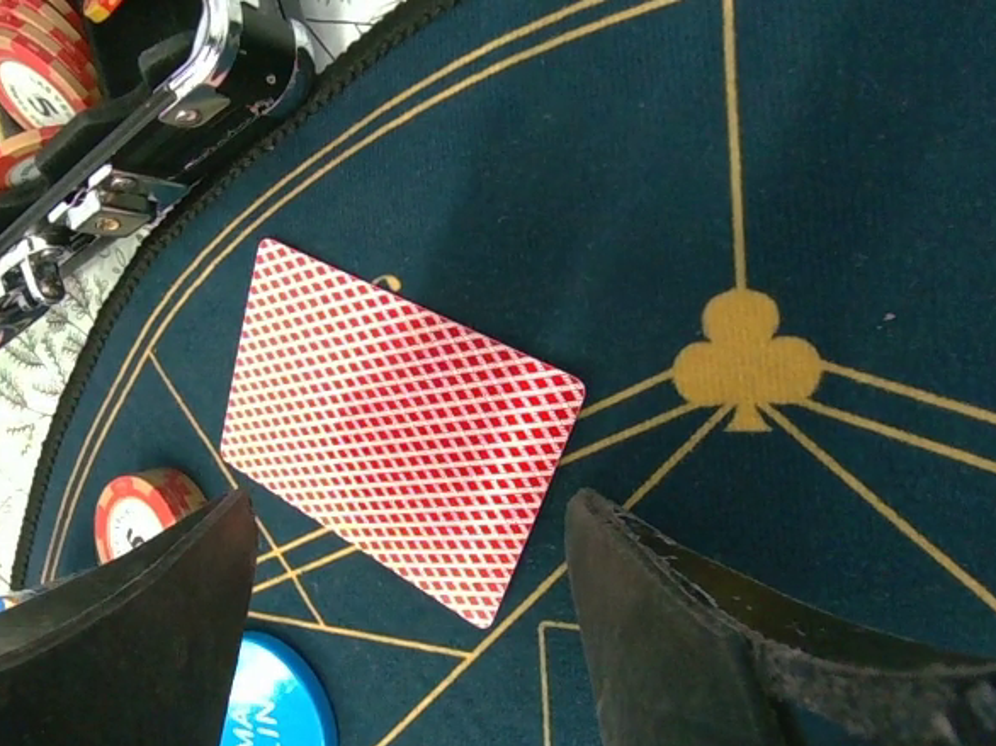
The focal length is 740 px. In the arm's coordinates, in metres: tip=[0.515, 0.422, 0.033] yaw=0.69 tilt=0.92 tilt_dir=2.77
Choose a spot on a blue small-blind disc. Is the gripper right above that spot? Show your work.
Blue small-blind disc: pixel (277, 734)
Going straight down, the gripper lands at: (452, 491)
Offset right in the image ≈ -0.054 m
Offset up in the image ≈ -0.073 m
Image right, in the arm's axes = (cos(yaw), sin(yaw)) = (cos(0.69), sin(0.69)) = (0.771, 0.637)
Image up, in the arm's axes = (-sin(yaw), cos(yaw)) = (-0.637, 0.771)
Move = offset right × image right + offset up × image up = -0.054 × (0.771, 0.637) + (-0.073) × (-0.637, 0.771) = (0.005, -0.091) m
Goal = tip + move = (0.515, 0.422) + (0.005, -0.091) = (0.520, 0.331) m
Distance to move = √(0.005² + (-0.091)²) = 0.091 m
Lined up (within 0.02 m)? 0.091 ≥ 0.02, so no
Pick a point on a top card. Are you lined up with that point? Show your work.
Top card: pixel (398, 420)
Going straight down, the gripper lands at: (452, 491)
Offset right in the image ≈ -0.014 m
Offset up in the image ≈ 0.015 m
Image right, in the arm's axes = (cos(yaw), sin(yaw)) = (cos(0.69), sin(0.69)) = (0.771, 0.637)
Image up, in the arm's axes = (-sin(yaw), cos(yaw)) = (-0.637, 0.771)
Move = offset right × image right + offset up × image up = -0.014 × (0.771, 0.637) + 0.015 × (-0.637, 0.771) = (-0.020, 0.003) m
Goal = tip + move = (0.515, 0.422) + (-0.020, 0.003) = (0.495, 0.425) m
Distance to move = √((-0.020)² + 0.003²) = 0.02022 m
Lined up (within 0.02 m)? 0.02022 ≥ 0.02, so no
